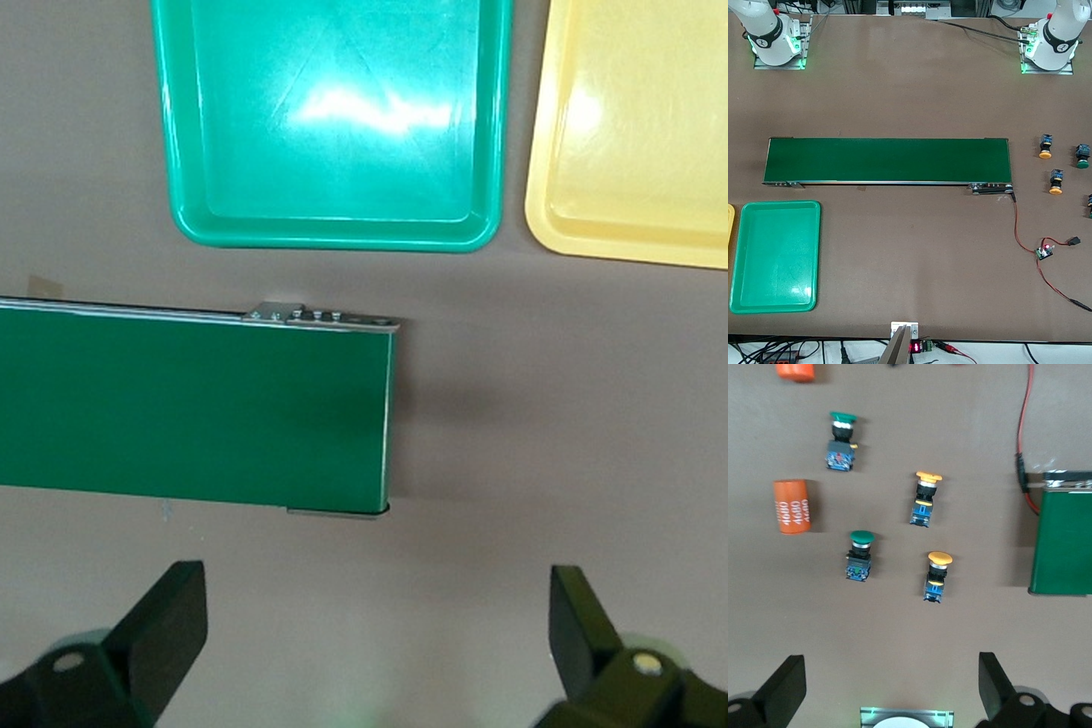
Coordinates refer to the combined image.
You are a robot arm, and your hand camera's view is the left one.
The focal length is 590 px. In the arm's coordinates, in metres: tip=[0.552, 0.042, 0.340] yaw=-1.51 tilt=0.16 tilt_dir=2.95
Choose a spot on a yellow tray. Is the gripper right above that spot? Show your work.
Yellow tray: at (715, 131)
Where the gripper would land: (421, 327)
Offset right in the image ≈ 0.225 m
Offset up in the image ≈ 0.151 m
Image right, in the arm's axes = (cos(yaw), sin(yaw)) = (cos(-1.51), sin(-1.51)) = (0.061, -0.998)
Image up, in the arm's axes = (-sin(yaw), cos(yaw)) = (0.998, 0.061)
Move = offset right × image right + offset up × image up = 0.225 × (0.061, -0.998) + 0.151 × (0.998, 0.061) = (0.164, -0.215) m
Goal = tip + move = (0.552, 0.042) + (0.164, -0.215) = (0.716, -0.173) m
Distance to move = √(0.164² + (-0.215)²) = 0.270 m
Lined up (within 0.02 m)? 0.270 ≥ 0.02, so no
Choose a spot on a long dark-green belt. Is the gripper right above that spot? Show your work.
Long dark-green belt: at (163, 402)
Where the gripper would land: (421, 327)
Offset right in the image ≈ -0.196 m
Offset up in the image ≈ -0.043 m
Image right, in the arm's axes = (cos(yaw), sin(yaw)) = (cos(-1.51), sin(-1.51)) = (0.061, -0.998)
Image up, in the arm's axes = (-sin(yaw), cos(yaw)) = (0.998, 0.061)
Move = offset right × image right + offset up × image up = -0.196 × (0.061, -0.998) + (-0.043) × (0.998, 0.061) = (-0.055, 0.193) m
Goal = tip + move = (0.552, 0.042) + (-0.055, 0.193) = (0.497, 0.235) m
Distance to move = √((-0.055)² + 0.193²) = 0.201 m
Lined up (within 0.02 m)? 0.201 ≥ 0.02, so no
